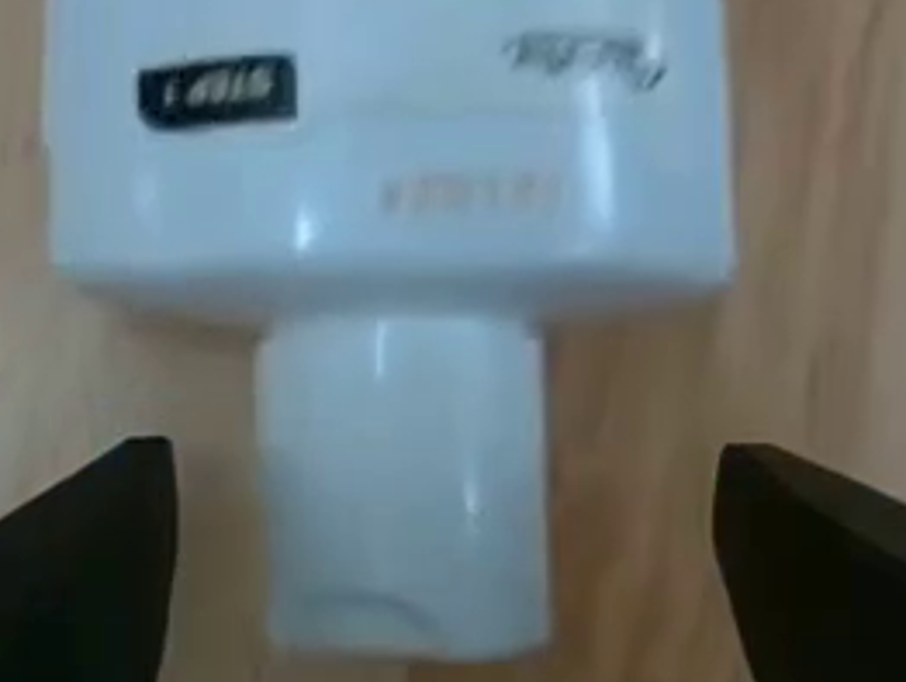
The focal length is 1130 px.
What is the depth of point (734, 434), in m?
0.12
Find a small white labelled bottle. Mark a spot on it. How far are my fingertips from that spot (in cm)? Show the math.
Where the fingertips would meet: at (464, 498), depth ≈ 11.0 cm
Small white labelled bottle: at (389, 95), depth ≈ 9.3 cm
Forward = object depth − fingertip depth = 9.3 − 11.0 = -1.7 cm
Right of the fingertips ≈ -0.8 cm
Down from the fingertips ≈ -3.6 cm
Distance = √(forward² + right² + down²) = √((-1.7)² + (-0.8)² + (-3.6)²) = 4.1 cm
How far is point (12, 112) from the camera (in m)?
0.12
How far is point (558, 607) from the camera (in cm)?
12.0
